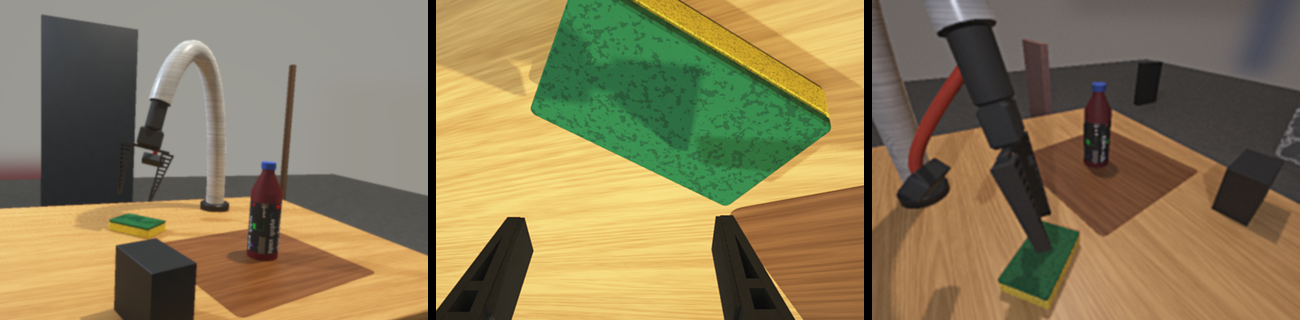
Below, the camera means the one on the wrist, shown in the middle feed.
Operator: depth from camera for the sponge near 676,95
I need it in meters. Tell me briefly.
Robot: Somewhere near 0.153m.
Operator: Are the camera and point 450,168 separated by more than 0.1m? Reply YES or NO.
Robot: YES
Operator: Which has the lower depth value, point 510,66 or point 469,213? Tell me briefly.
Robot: Point 510,66.
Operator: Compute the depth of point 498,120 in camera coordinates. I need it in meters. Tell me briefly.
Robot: 0.224m.
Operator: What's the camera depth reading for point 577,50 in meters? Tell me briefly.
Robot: 0.146m, roughly.
